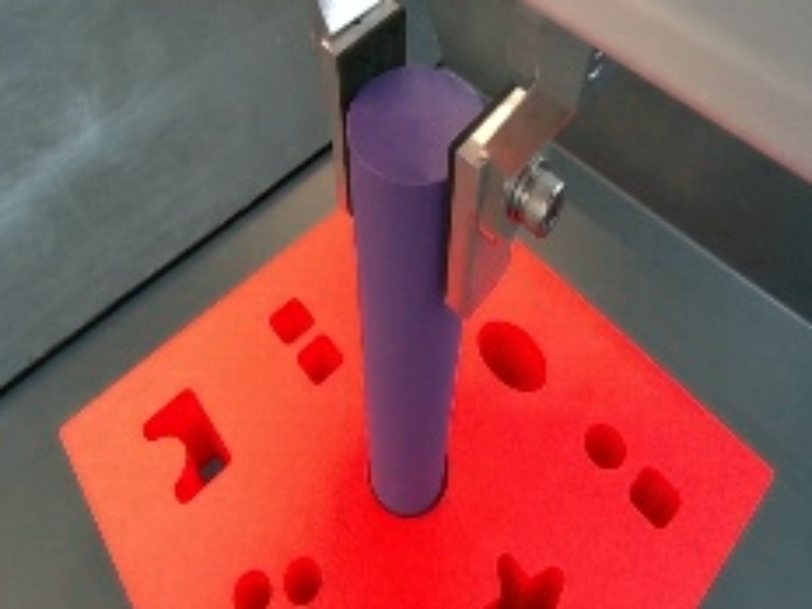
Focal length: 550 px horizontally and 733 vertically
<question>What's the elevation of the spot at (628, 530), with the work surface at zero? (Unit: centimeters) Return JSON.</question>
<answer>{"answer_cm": 4.9}</answer>
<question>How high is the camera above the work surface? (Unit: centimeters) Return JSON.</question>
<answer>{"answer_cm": 25.8}</answer>
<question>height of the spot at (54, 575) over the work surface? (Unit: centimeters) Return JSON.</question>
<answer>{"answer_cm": 0.0}</answer>
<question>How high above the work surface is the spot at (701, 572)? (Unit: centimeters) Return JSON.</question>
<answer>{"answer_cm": 4.9}</answer>
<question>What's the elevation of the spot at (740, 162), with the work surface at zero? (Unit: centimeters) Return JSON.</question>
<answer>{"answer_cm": 4.5}</answer>
